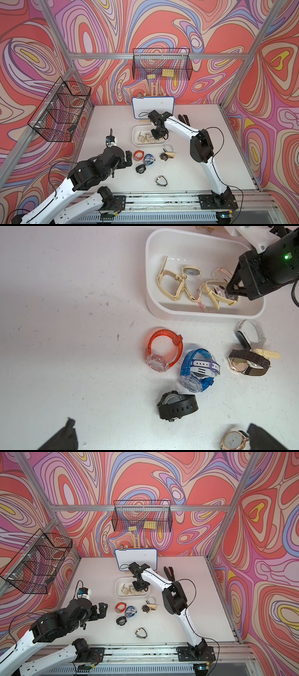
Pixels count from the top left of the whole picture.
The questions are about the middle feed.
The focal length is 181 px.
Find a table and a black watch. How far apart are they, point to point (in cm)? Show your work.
Table: at (13, 316), depth ~ 29.3 cm
Black watch: at (176, 405), depth ~ 27.1 cm
Offset in the image plane ~ 29.3 cm
Depth offset = 29.3 - 27.1 = 2.2 cm
Distance = sqrt(offset in the image plane**2 + depth offset**2) = sqrt(29.3**2 + 2.2**2) = 29.4 cm
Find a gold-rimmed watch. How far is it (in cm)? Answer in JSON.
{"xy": [233, 443], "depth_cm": 31.0}
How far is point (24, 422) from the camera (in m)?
0.26
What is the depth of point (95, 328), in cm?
32.3
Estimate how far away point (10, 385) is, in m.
0.27
